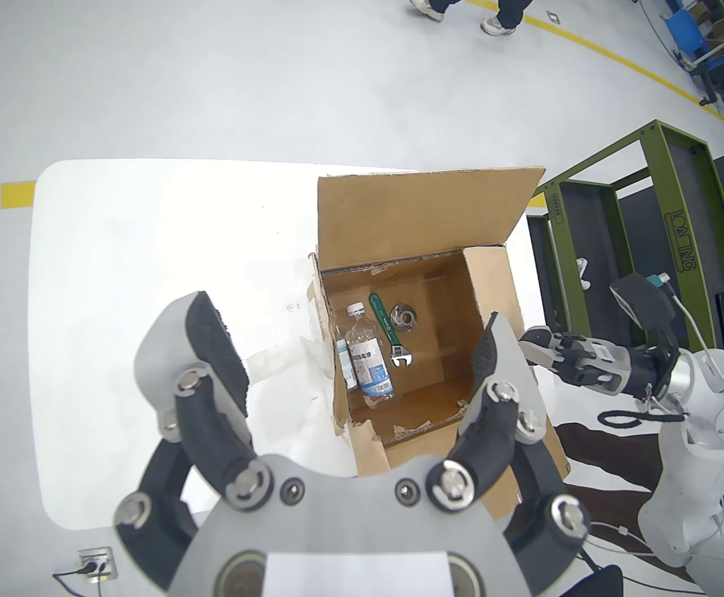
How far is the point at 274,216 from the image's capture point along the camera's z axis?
1.641ft

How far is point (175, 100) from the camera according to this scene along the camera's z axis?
1052 millimetres

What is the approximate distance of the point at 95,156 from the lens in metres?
0.944

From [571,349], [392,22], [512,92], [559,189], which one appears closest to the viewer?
[571,349]

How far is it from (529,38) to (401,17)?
3.542ft

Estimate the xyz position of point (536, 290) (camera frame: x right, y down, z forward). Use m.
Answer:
(0.446, -0.026, 0.644)

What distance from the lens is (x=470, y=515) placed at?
56 millimetres

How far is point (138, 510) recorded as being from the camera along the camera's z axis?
0.063 m

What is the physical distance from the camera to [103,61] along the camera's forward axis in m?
0.987

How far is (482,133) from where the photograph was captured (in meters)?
1.496

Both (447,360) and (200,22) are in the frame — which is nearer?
(447,360)

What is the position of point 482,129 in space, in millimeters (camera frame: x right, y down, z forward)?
(744, -988, 1500)

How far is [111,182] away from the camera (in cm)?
43.1

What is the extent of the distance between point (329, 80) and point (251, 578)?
1.656 m

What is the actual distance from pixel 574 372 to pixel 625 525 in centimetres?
83.9

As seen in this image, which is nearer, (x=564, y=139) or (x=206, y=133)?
(x=206, y=133)

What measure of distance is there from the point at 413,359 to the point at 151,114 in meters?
1.360

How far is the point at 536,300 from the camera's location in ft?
2.099

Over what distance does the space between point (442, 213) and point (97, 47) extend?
166.1 centimetres

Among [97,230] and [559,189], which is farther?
[559,189]

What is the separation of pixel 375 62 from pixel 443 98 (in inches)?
16.42

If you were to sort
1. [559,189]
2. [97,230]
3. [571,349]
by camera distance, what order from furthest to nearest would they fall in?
[559,189] → [97,230] → [571,349]

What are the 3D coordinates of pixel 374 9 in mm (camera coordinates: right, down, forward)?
(118, -1639, 1402)
